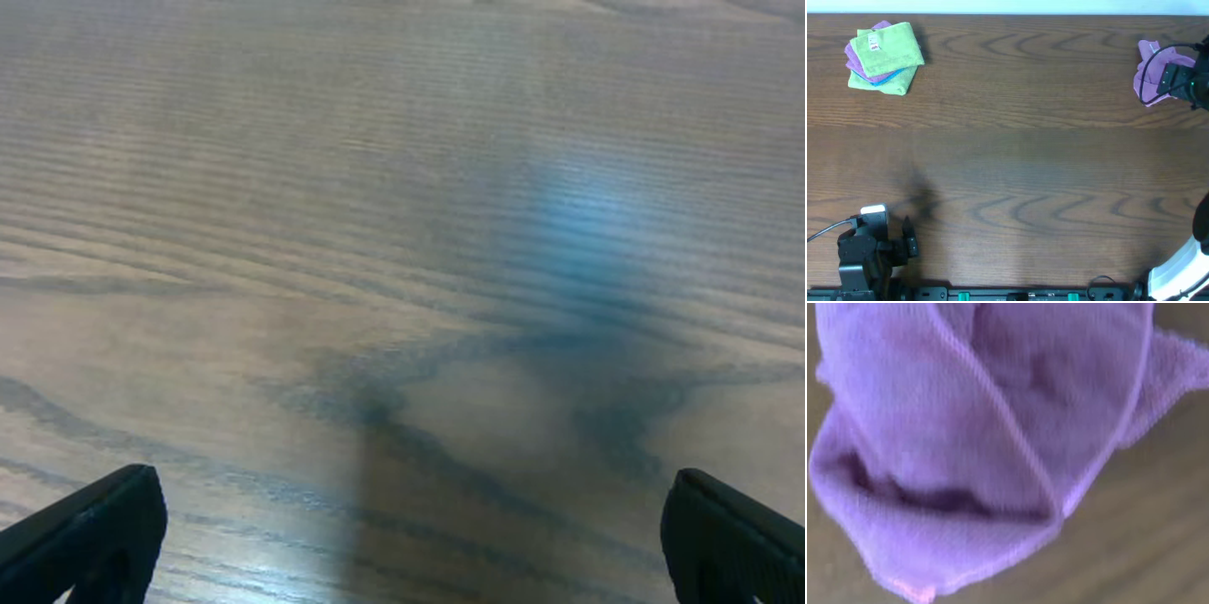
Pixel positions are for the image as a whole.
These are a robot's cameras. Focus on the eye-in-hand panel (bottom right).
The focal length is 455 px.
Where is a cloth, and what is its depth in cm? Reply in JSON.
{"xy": [982, 420], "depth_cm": 17.5}
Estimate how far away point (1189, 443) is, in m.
0.210
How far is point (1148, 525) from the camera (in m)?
0.207
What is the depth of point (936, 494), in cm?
18.1
